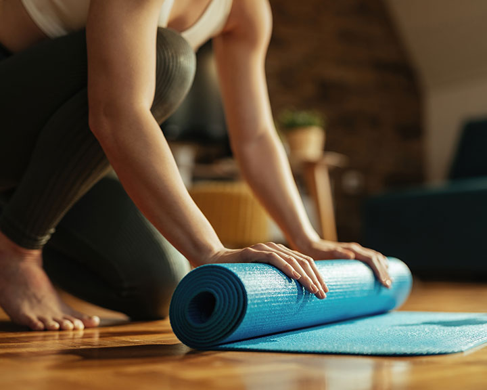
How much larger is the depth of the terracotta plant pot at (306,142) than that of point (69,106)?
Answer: Something like 191 cm.
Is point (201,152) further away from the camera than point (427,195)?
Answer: Yes
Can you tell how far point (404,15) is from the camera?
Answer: Its depth is about 438 cm.
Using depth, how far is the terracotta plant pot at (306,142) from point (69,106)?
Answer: Roughly 196 cm in a straight line.
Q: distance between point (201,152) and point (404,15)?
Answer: The distance is about 121 cm.
